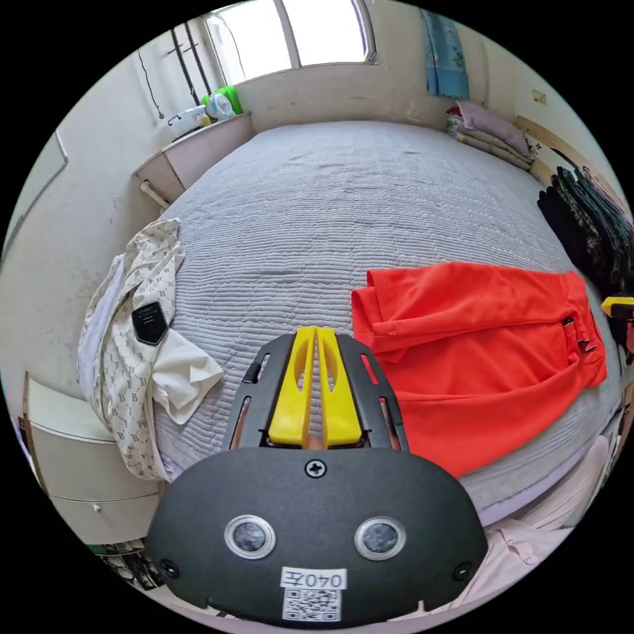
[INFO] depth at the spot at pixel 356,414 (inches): 2.7
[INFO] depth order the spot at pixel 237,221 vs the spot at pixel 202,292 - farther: spot at pixel 237,221
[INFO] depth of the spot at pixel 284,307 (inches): 9.7
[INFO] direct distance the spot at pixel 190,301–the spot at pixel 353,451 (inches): 13.4
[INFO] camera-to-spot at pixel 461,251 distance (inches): 10.3
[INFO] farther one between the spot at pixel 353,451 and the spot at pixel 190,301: spot at pixel 190,301
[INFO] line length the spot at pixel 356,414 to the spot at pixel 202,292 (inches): 12.7
